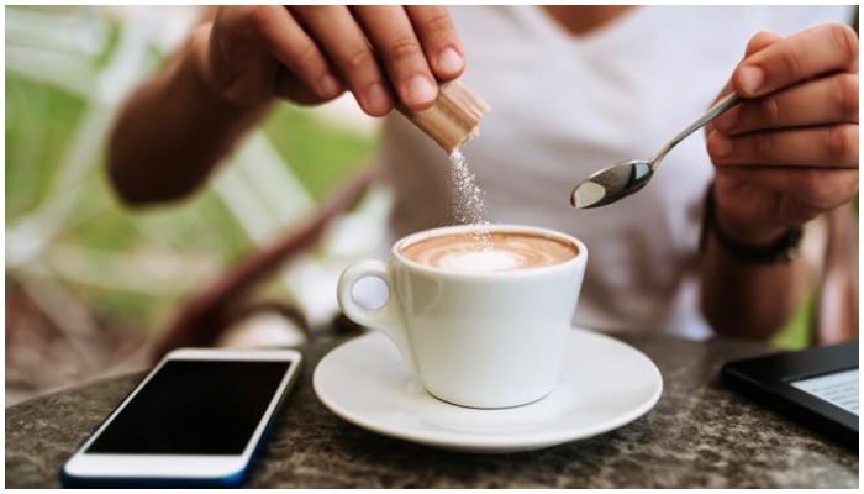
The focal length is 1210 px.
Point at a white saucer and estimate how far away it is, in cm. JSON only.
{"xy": [536, 425], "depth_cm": 50.6}
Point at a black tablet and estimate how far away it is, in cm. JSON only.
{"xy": [805, 387], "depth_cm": 55.9}
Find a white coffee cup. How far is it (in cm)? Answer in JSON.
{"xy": [477, 314], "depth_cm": 51.3}
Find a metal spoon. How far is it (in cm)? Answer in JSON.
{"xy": [636, 168], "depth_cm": 56.6}
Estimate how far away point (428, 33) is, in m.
0.553
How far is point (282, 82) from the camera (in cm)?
64.9
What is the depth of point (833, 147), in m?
0.576
